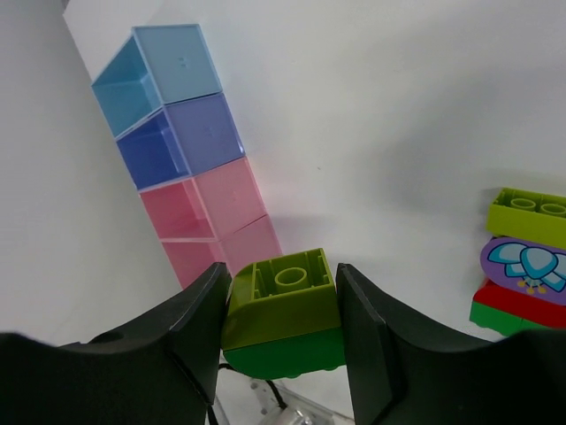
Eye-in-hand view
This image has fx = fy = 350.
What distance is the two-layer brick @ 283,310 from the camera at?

126 mm.

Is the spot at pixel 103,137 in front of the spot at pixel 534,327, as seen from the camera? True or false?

False.

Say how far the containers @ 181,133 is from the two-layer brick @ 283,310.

274 mm.

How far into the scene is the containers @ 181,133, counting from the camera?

350 mm.

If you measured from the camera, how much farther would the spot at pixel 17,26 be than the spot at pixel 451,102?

379 mm.

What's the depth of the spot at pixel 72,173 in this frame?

669 mm.

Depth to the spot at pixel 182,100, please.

352 mm.

